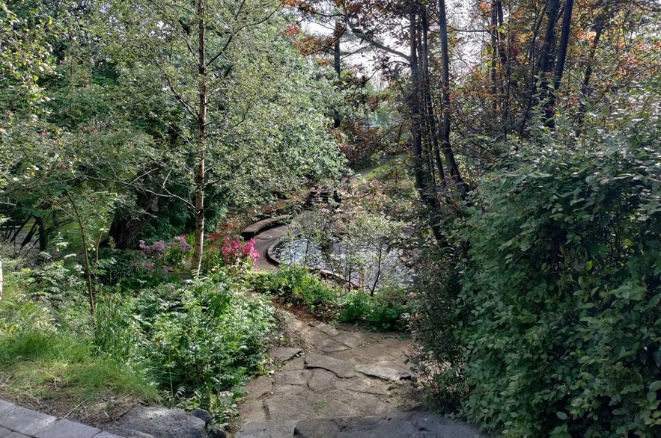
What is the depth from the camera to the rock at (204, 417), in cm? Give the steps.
Edge pixels: (194, 409), (211, 423)
Physical size across the view ≈ 16.6 cm
Apparent size = √((211 − 194)² + (423 − 409)²) = 22 px
Focal length ≈ 470 px
Depth = focal length × physical size ÷ apparent size = 470 × 16.6 ÷ 22 = 354.6 cm
